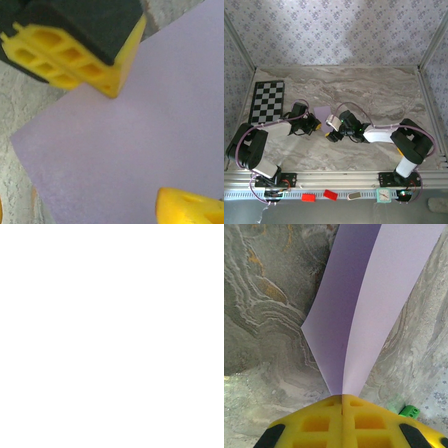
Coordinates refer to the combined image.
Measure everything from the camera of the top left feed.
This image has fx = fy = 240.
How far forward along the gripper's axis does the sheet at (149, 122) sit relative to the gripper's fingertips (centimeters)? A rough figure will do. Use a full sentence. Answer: The approach depth from the fingertips to the sheet at (149, 122) is about 4 centimeters.
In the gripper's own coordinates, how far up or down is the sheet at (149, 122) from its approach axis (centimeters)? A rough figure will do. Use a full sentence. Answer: Aligning the fingers with the sheet at (149, 122), as seen in the wrist camera, takes a vertical move of 1 centimeter up.
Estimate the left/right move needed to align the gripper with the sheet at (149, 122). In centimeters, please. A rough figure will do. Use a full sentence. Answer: The arm's lateral step to align the jaws with the sheet at (149, 122) is 4 centimeters right.
